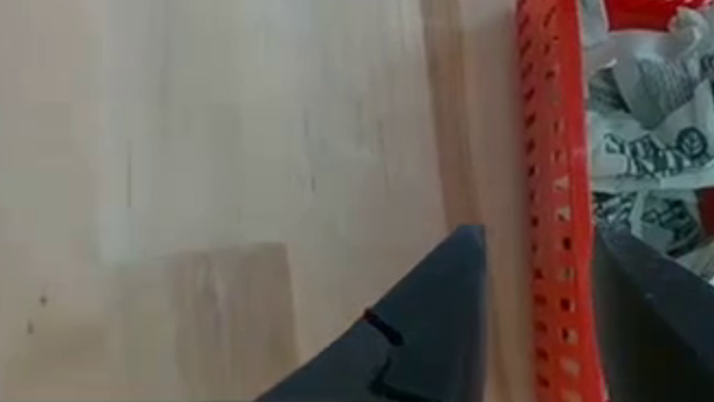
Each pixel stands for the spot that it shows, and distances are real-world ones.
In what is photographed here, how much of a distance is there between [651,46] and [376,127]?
8.0cm

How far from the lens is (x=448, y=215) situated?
0.653 ft

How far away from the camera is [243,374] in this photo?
186 millimetres

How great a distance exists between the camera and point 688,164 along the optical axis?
16.7 cm

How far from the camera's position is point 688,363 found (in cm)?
6.8

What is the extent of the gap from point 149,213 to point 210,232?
15mm

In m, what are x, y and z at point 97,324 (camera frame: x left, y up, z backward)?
(0.059, -0.028, -0.182)

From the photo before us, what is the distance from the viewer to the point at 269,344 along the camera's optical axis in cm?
18.8

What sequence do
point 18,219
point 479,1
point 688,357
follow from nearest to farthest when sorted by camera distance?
point 688,357
point 18,219
point 479,1

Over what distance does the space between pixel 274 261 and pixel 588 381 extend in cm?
8.5

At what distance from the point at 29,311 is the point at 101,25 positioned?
0.071 m

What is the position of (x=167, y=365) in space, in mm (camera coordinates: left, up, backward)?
(44, -39, -184)

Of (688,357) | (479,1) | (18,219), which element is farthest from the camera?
(479,1)

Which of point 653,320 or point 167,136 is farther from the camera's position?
point 167,136

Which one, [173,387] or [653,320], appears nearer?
[653,320]

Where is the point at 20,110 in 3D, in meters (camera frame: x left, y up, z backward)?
(0.078, 0.022, -0.185)

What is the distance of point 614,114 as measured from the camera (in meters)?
0.185

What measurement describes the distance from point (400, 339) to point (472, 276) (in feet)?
0.061

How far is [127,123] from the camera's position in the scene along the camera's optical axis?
0.188 metres

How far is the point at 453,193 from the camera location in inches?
7.86

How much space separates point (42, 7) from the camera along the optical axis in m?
0.188
